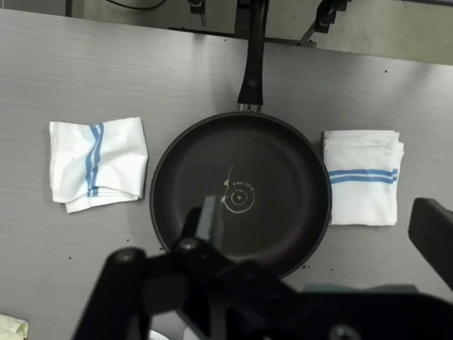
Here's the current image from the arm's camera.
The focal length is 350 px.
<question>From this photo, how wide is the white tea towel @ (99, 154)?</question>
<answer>0.168 m.</answer>
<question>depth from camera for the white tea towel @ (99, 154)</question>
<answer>0.619 m.</answer>
